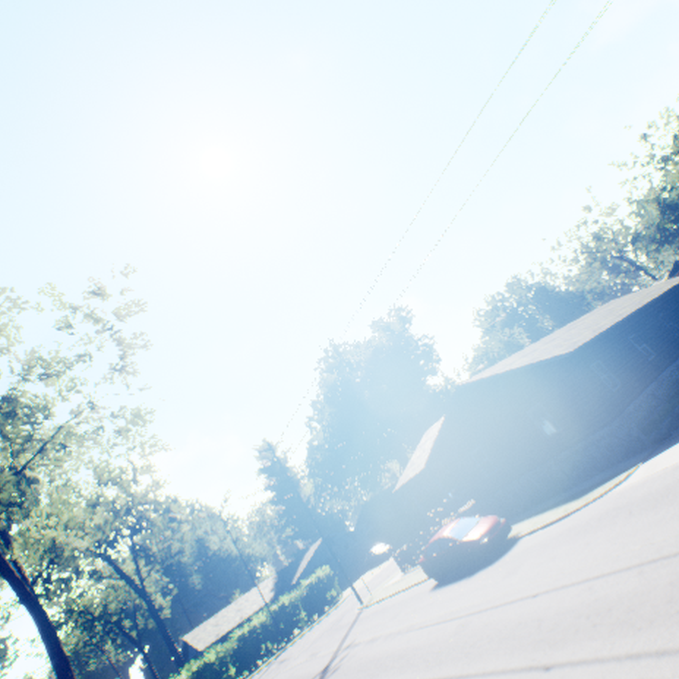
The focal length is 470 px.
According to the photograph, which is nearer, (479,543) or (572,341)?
(479,543)

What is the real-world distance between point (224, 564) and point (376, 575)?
48.0 meters

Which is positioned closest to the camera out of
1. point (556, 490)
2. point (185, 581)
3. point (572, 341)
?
point (556, 490)

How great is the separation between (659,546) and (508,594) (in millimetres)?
4857

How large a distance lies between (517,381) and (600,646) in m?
16.5

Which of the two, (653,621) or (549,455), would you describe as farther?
(549,455)

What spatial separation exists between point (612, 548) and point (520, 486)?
433 inches

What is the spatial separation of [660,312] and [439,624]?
2463cm

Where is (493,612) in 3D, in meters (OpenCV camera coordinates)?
(4.08, 7.14, 12.30)

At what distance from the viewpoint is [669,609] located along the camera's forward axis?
7107 millimetres

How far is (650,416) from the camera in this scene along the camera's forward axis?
21795 millimetres

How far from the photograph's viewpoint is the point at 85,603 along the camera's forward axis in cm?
6118

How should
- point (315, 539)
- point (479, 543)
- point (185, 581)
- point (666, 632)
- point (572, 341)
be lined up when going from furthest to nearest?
1. point (185, 581)
2. point (315, 539)
3. point (572, 341)
4. point (479, 543)
5. point (666, 632)

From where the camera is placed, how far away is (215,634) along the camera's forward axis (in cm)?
5064

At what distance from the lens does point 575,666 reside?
7.48 meters

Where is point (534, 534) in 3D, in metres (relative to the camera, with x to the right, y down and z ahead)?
(7.10, 7.05, 16.86)

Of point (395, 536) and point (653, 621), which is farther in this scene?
point (395, 536)

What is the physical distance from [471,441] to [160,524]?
119 ft

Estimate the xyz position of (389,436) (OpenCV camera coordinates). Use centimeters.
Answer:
(835, 1566, 7594)

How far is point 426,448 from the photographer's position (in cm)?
3210

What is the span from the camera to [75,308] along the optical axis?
843 inches

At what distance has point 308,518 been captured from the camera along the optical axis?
242ft

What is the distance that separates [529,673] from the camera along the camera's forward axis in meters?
8.27
